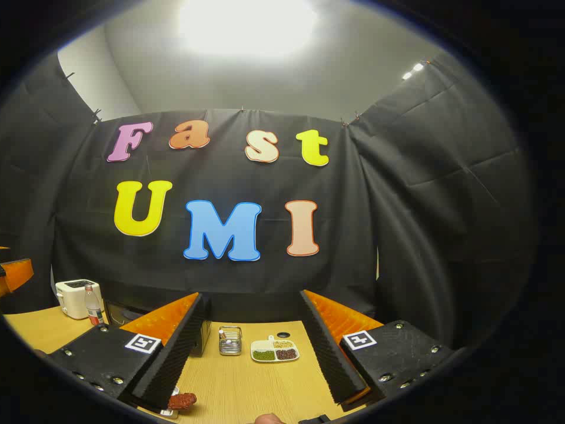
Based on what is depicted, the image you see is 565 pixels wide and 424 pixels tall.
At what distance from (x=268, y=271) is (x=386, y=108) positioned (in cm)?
119.1

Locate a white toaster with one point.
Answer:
(75, 297)

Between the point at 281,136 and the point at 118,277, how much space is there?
3.906 ft

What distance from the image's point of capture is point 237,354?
0.405 metres

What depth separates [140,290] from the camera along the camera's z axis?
1.950 ft

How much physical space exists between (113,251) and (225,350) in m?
0.721

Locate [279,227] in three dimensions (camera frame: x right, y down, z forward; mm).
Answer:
(-13, 76, 814)

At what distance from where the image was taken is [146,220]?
2.250 feet

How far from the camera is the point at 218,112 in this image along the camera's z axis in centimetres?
95.6

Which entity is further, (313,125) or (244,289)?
(313,125)

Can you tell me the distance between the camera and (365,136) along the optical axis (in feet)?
3.207

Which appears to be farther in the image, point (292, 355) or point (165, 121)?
point (165, 121)

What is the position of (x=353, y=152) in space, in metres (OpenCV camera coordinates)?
(0.436, -0.393, 1.023)

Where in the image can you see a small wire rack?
[230,340]

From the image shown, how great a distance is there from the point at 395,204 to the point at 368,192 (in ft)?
0.592

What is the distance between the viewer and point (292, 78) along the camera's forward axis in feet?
4.572

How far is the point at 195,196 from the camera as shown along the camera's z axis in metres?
0.768

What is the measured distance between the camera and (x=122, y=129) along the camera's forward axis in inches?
30.35

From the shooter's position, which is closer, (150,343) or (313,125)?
(150,343)

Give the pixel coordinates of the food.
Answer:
(181, 401)
